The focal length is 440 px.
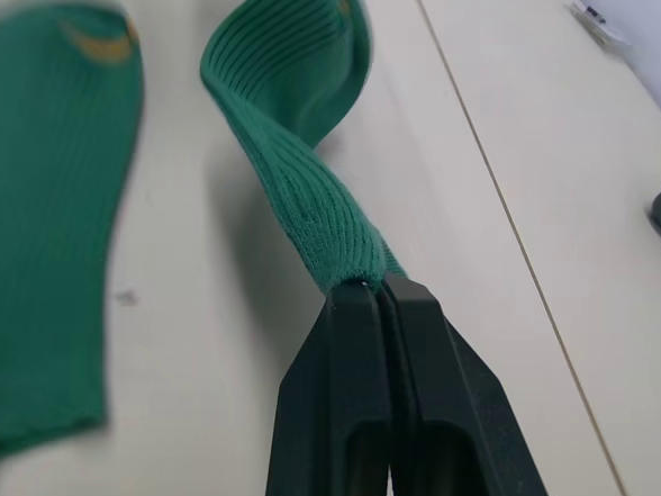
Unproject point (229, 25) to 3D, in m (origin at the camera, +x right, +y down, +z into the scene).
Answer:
(-0.034, -0.076, 0.148)

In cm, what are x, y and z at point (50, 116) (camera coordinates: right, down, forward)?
(-11.4, -5.3, 17.7)

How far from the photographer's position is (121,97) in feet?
0.64

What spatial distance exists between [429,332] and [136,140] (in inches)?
6.92

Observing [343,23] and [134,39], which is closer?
[343,23]

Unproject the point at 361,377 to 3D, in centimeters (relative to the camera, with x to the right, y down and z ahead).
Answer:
(0.4, 1.8, 6.2)

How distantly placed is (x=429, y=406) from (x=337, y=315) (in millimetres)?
21

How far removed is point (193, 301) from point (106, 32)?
0.473 ft

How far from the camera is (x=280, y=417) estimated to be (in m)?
0.06

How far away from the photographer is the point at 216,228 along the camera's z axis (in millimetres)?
192

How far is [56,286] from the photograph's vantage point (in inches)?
5.76

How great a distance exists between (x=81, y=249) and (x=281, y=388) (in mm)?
123

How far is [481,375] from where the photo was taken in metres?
0.07

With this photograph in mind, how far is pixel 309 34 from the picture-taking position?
158 mm

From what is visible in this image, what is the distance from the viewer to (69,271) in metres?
0.15

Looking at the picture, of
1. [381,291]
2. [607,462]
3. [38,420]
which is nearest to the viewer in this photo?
[381,291]

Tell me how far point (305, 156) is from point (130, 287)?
8.6cm

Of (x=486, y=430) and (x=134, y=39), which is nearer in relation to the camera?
(x=486, y=430)

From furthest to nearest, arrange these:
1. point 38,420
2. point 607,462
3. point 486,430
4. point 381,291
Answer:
1. point 607,462
2. point 38,420
3. point 381,291
4. point 486,430

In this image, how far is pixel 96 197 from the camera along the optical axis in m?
0.17

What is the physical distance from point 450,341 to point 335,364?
0.02 meters

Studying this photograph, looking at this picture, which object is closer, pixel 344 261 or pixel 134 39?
pixel 344 261

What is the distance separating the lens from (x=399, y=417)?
0.206 ft
